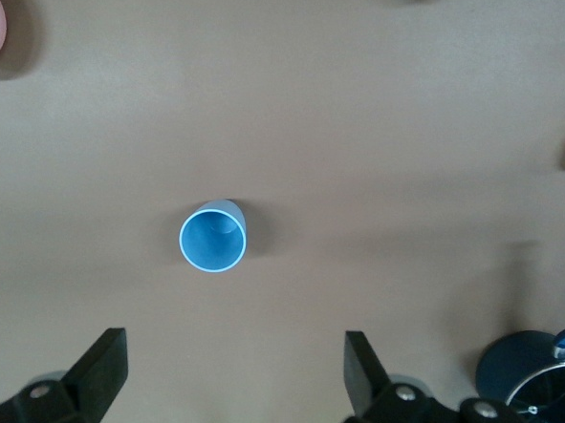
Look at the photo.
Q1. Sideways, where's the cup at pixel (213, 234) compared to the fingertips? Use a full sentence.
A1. Measured sideways from the fingers, the position of the cup at pixel (213, 234) is 5.6cm to the left.

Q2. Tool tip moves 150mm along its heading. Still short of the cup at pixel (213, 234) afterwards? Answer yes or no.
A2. yes

